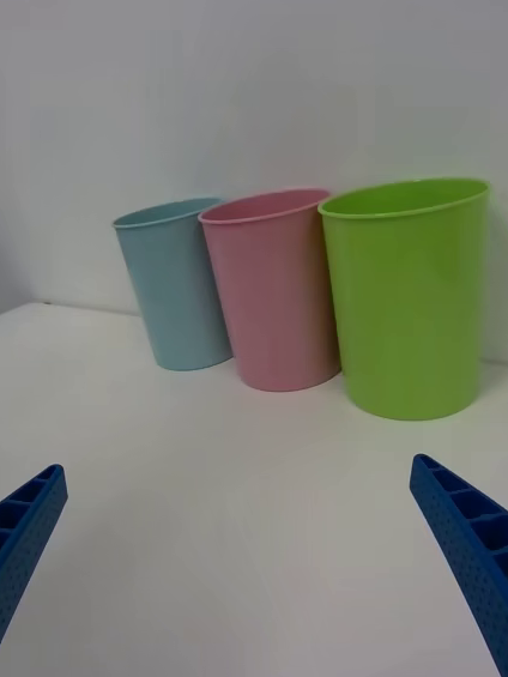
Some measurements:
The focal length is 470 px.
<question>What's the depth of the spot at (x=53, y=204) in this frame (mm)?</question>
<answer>around 888 millimetres</answer>
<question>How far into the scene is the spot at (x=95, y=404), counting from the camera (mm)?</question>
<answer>around 649 millimetres</answer>
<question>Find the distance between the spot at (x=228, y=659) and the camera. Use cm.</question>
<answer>around 31.7 centimetres</answer>
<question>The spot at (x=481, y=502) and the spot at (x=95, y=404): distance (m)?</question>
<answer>around 0.595 metres</answer>
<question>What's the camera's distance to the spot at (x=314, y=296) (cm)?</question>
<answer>around 53.4 centimetres</answer>
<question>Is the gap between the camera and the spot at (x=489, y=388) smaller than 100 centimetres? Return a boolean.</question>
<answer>true</answer>
